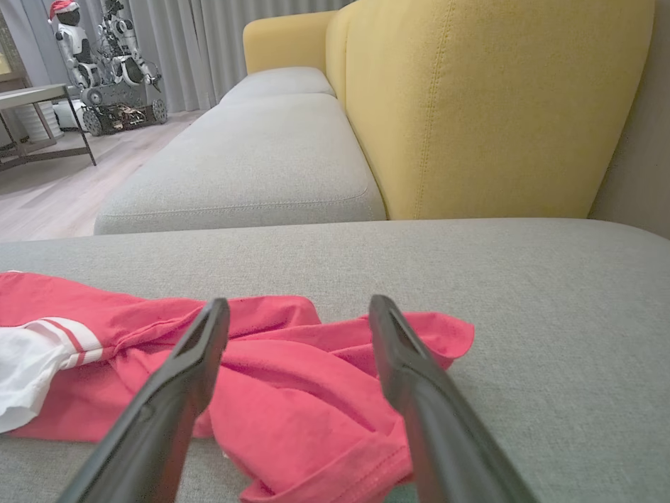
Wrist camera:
Identify the one closer to the camera: point 268,29 or point 595,225.
Point 595,225

Identify the one closer to the camera: point 501,330 or point 595,24.
Point 501,330

Identify the one closer to the camera: point 643,408 or point 370,268.
Point 643,408

If I'm looking through this camera, how far away is point 202,32?
324.5 centimetres

Straight-line distance, point 595,24 to point 370,268?
42.3 centimetres

Judging from the image, how far is point 268,29 from point 643,408?
295.8 centimetres

distance point 501,330 and point 595,225
28.3 centimetres

